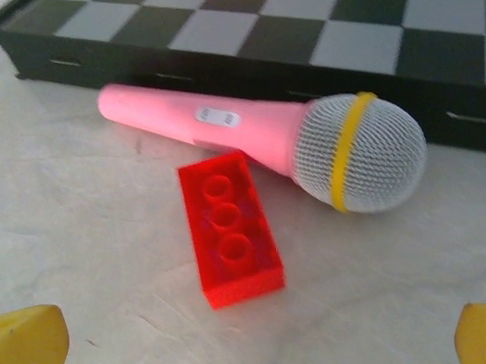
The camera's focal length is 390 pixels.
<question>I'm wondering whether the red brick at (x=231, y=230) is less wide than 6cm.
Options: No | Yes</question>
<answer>Yes</answer>
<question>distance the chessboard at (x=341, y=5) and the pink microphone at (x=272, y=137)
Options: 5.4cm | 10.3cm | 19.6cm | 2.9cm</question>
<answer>10.3cm</answer>
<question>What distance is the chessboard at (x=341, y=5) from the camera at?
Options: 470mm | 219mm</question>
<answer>219mm</answer>
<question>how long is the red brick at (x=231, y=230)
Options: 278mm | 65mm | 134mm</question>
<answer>65mm</answer>
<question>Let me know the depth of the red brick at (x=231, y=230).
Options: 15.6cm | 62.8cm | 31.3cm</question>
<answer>15.6cm</answer>
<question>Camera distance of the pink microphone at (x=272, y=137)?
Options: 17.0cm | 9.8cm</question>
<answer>17.0cm</answer>
